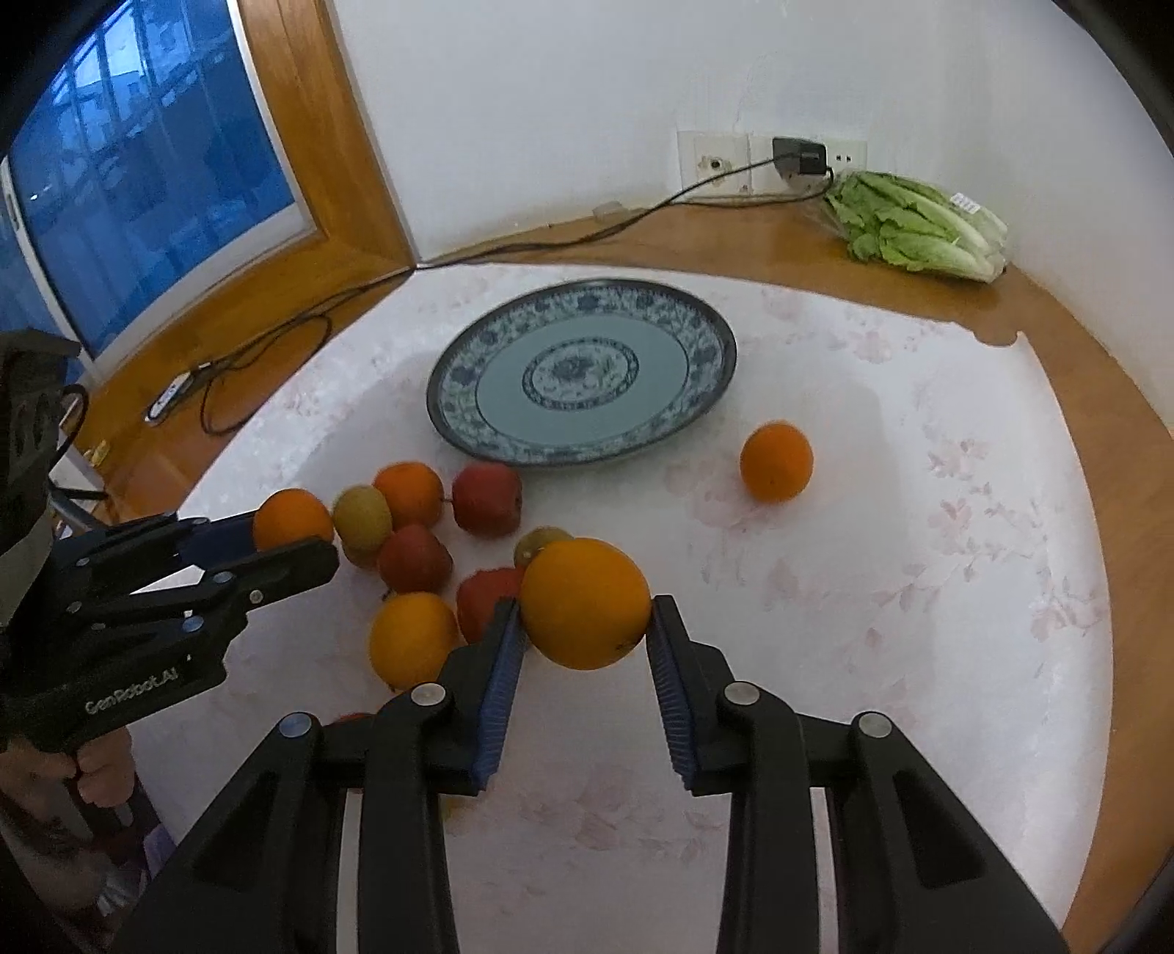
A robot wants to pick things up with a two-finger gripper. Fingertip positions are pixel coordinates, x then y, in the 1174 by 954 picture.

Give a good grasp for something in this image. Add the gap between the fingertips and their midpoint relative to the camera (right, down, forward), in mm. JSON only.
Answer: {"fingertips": [[717, 465], [832, 489]], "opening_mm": 53, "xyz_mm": [82, -8, 186]}

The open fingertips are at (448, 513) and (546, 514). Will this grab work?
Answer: Yes

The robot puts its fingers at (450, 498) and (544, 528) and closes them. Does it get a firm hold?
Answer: Yes

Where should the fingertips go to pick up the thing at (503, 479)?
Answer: [[443, 514], [551, 512]]

